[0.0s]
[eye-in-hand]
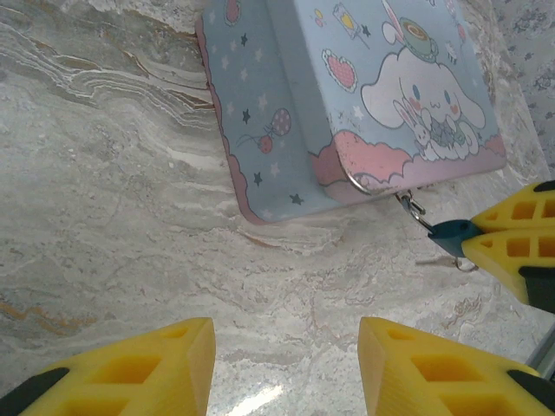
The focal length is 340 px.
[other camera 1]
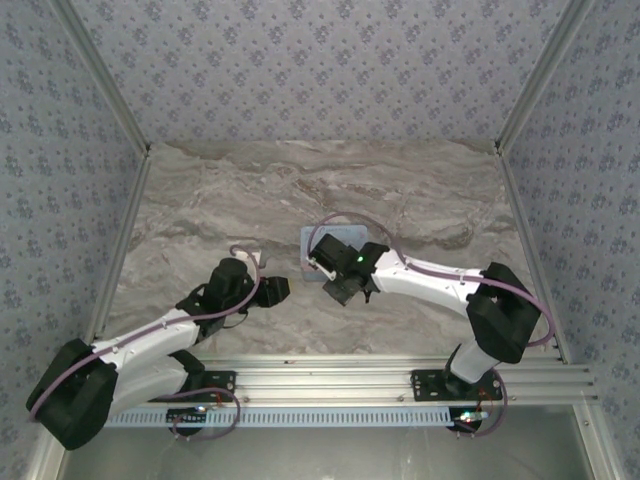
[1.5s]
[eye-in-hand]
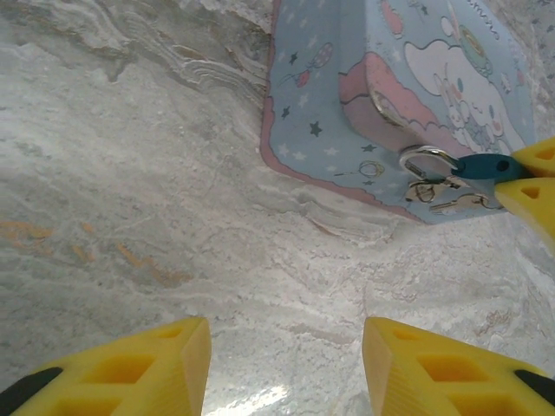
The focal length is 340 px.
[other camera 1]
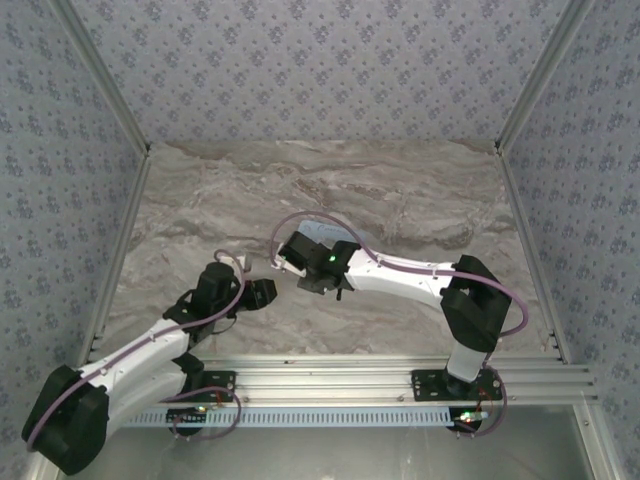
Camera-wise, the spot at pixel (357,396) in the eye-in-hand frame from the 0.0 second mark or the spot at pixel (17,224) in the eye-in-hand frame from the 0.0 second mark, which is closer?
The spot at pixel (17,224) in the eye-in-hand frame from the 0.0 second mark
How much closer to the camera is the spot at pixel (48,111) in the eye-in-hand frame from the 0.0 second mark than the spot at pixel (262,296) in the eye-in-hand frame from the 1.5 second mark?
29 mm
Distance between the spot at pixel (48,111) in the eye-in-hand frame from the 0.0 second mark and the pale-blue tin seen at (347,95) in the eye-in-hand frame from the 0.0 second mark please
Approximately 118 mm
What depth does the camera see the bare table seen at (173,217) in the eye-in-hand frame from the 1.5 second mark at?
Approximately 145 mm
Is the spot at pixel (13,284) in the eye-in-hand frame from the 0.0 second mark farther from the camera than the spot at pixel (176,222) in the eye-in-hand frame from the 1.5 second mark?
Nope
